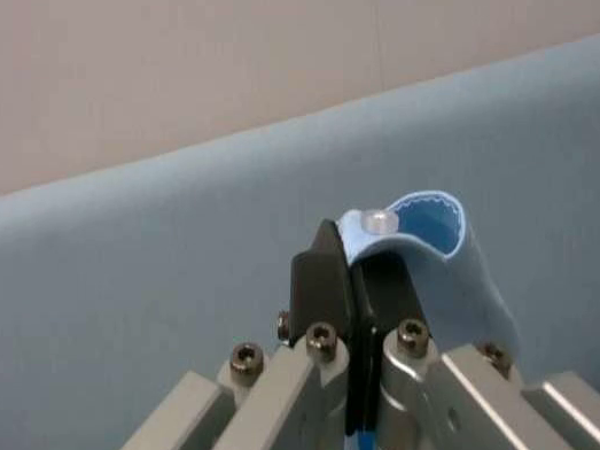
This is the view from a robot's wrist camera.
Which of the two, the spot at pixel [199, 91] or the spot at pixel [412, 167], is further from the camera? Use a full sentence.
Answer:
Of the pair the spot at pixel [199, 91] and the spot at pixel [412, 167], the one farther out is the spot at pixel [199, 91].
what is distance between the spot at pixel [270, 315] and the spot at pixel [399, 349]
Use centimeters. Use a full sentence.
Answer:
The spot at pixel [270, 315] and the spot at pixel [399, 349] sit about 47.0 cm from each other.
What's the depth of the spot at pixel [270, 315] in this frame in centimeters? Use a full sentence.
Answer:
The camera is separated from the spot at pixel [270, 315] by 55.2 cm.
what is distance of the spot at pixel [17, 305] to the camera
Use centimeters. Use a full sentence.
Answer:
The z-distance from the camera to the spot at pixel [17, 305] is 58.0 cm.
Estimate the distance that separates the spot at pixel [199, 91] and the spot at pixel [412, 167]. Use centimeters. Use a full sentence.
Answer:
A straight line from the spot at pixel [199, 91] to the spot at pixel [412, 167] would be 34.7 cm long.
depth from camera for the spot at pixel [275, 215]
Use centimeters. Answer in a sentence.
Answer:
The distance from the camera to the spot at pixel [275, 215] comes out to 52.1 cm.
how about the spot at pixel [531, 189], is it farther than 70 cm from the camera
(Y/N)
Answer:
N
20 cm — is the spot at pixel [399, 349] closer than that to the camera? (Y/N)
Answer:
Y
